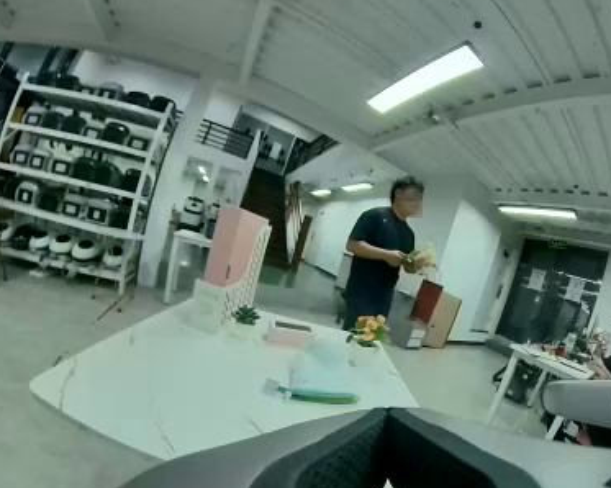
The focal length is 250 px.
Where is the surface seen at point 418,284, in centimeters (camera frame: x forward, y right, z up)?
(348.2, 171.4, -59.6)

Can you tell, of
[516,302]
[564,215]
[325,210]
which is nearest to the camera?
[564,215]

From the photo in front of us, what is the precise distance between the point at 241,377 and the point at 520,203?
167.43 inches

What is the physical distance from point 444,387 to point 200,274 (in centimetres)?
350.6

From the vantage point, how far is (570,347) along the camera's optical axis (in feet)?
4.463

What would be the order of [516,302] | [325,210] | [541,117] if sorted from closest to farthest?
[541,117], [516,302], [325,210]

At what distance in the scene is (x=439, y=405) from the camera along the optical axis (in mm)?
1600

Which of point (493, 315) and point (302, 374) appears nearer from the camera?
point (302, 374)

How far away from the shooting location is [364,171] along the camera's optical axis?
15.850 feet

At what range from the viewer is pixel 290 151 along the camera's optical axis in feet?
17.042

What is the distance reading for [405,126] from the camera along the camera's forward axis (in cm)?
297.9

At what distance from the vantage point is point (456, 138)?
2537mm

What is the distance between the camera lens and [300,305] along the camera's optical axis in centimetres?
384.1

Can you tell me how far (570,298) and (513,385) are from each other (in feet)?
7.957

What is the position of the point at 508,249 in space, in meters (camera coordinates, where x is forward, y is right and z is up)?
(3.689, 3.814, 0.026)

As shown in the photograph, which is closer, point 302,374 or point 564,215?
point 302,374

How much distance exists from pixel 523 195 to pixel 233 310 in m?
4.227

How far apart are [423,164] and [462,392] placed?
3.459 metres

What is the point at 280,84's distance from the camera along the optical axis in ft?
10.564

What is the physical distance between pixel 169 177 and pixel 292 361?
3.125 metres

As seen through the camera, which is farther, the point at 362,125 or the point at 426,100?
the point at 362,125

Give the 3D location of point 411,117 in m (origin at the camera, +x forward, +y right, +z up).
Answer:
(2.763, 1.205, 1.623)

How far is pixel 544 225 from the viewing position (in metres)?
3.182
